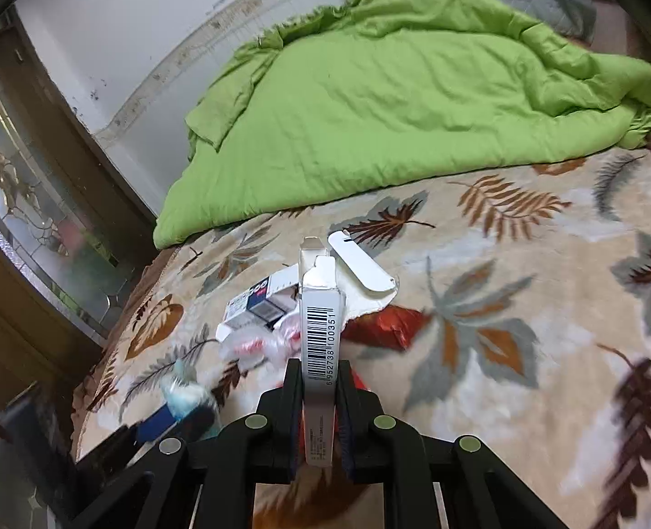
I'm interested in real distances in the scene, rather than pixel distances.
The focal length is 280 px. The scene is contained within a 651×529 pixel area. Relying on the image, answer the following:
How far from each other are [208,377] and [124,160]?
1.114m

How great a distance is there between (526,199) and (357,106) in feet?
1.074

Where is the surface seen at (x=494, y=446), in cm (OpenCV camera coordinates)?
(11.2, 11.3, 12.8)

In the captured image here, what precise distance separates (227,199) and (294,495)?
517mm

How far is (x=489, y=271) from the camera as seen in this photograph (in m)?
0.235

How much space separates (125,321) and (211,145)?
45.4 centimetres

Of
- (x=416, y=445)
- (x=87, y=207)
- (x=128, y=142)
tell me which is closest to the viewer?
(x=416, y=445)

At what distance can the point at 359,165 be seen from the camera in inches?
16.79

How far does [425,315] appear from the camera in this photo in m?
0.235

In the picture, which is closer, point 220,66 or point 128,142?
point 220,66

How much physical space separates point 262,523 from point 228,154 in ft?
1.964

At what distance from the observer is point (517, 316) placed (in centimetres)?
18.9

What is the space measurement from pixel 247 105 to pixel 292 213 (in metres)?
0.277

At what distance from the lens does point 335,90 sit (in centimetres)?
45.9

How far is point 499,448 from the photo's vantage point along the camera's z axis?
12.5cm

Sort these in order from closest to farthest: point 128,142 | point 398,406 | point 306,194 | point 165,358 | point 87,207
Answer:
point 398,406 < point 165,358 < point 306,194 < point 87,207 < point 128,142

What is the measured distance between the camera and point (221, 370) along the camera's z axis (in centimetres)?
28.4

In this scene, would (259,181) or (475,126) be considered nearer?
(475,126)

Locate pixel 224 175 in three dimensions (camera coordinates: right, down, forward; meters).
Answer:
(-0.205, -0.188, 0.534)

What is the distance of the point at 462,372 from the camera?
182 mm

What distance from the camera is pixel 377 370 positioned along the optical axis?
21.8 centimetres

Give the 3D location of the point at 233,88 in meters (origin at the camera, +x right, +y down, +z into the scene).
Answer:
(-0.197, -0.400, 0.513)

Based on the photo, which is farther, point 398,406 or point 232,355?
point 232,355
